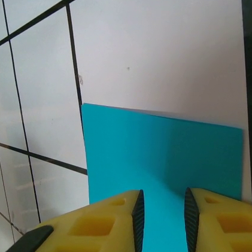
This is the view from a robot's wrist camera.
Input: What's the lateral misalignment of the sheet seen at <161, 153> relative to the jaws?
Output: 0.2 centimetres left
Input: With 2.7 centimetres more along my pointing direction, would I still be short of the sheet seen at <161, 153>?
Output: No
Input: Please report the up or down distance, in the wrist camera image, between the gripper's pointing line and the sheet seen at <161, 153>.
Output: 1.2 centimetres up
